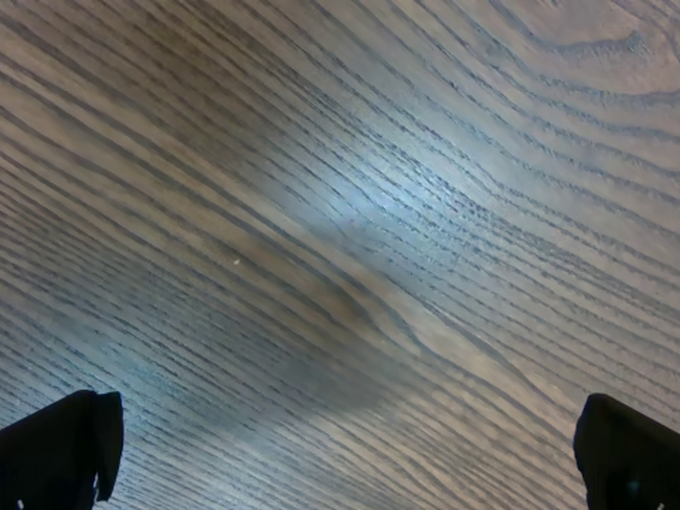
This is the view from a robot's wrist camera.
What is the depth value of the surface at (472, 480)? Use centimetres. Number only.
18.5
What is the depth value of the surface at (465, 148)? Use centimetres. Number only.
16.0
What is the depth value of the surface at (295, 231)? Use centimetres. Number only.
15.6
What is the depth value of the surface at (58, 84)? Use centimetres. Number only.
13.7
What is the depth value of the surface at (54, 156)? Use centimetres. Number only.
14.0
